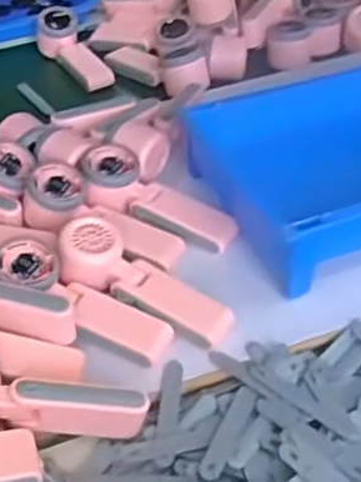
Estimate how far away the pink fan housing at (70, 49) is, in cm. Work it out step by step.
Edges: (42, 10), (95, 91)
Actual size ≈ 13.5 cm
Size in pixels = √((95 − 42)² + (91 − 10)²) = 97 px
Focal length ≈ 700 px
Depth = focal length × actual size / size in pixels = 700 × 13.5 / 97 = 97.4 cm
